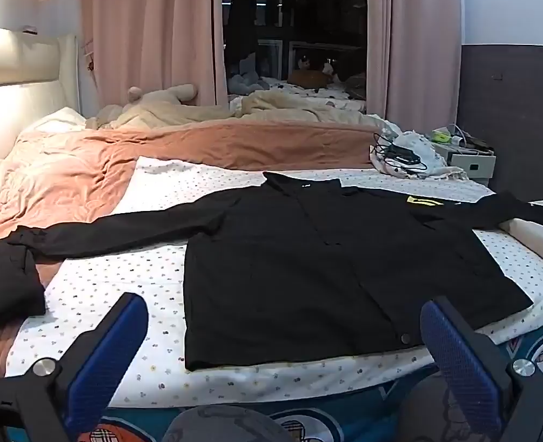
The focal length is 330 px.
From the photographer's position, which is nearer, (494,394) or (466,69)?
(494,394)

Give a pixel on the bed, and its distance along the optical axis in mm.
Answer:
[154, 285], 529 mm

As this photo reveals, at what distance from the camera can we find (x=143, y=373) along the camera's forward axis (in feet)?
1.16

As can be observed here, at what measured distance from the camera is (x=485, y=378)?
6.8 centimetres

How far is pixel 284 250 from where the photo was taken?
0.62 meters

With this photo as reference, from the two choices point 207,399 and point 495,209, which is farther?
point 495,209

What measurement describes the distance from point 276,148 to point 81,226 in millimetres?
769

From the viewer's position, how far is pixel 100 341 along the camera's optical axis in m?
0.09

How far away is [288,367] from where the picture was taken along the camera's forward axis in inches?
14.91

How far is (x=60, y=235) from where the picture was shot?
2.087 feet

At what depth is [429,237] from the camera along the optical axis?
0.63 m

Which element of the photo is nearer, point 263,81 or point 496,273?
point 496,273

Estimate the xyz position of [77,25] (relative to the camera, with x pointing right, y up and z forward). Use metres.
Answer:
(-1.229, 1.191, 1.552)

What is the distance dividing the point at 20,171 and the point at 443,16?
8.296 ft

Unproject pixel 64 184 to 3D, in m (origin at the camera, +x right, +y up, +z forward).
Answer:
(-0.638, 0.103, 0.875)

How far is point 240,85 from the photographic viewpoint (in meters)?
2.16

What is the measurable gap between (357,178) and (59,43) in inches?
71.91

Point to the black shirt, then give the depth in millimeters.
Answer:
(327,264), 557 millimeters

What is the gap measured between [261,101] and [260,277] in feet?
4.02
